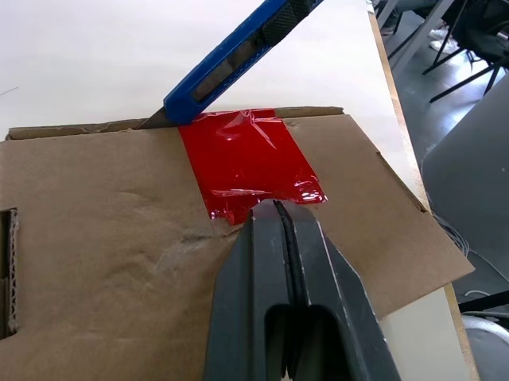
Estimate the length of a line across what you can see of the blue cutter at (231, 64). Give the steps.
Actual span ≈ 1.5 cm
Edges: (215, 47), (241, 75)
Span in the image = √((241 − 215)² + (75 − 47)²) = 38 px
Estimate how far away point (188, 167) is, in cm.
11.5
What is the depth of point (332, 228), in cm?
11.4
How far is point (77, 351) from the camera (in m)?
0.07
